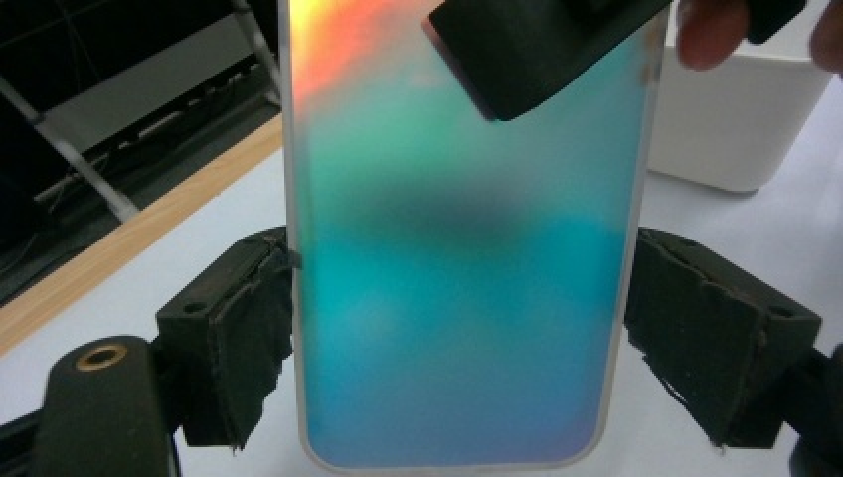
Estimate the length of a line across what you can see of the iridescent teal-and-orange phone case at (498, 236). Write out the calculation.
Actual size ≈ 6.9 cm
Opposite edges: (291, 236), (635, 236)
Size in pixels = 635 - 291 = 344 px
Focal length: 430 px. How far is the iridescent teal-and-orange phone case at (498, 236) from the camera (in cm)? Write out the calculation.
Depth = focal length * actual size / size in pixels = 430 * 6.9 / 344 = 8.6 cm
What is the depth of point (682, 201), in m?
0.283
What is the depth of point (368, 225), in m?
0.084
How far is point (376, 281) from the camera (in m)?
0.088
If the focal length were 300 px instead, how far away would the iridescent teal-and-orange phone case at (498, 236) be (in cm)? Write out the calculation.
Depth = focal length * actual size / size in pixels = 300 * 6.9 / 344 = 6.0 cm
